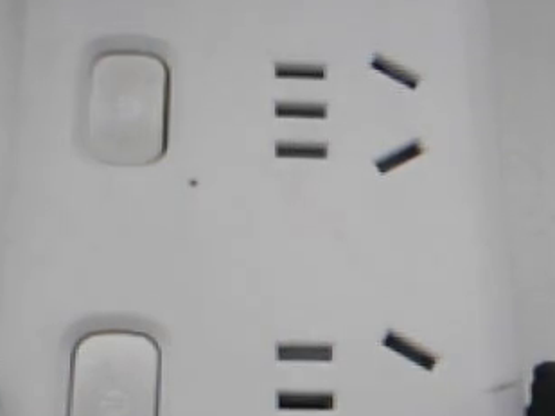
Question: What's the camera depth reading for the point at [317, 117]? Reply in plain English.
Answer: The depth of the point at [317, 117] is 0.130 m.

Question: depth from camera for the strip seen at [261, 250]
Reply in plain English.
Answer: Along the camera's viewing axis, the strip seen at [261, 250] is 0.120 m out.

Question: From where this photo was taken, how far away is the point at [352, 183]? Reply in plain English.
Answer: In this image, the depth of the point at [352, 183] is roughly 0.125 m.

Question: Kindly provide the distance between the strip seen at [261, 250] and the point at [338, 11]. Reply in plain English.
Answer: The vector from the strip seen at [261, 250] to the point at [338, 11] has a length of 0.039 m.

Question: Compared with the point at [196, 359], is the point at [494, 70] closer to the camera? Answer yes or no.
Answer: No.

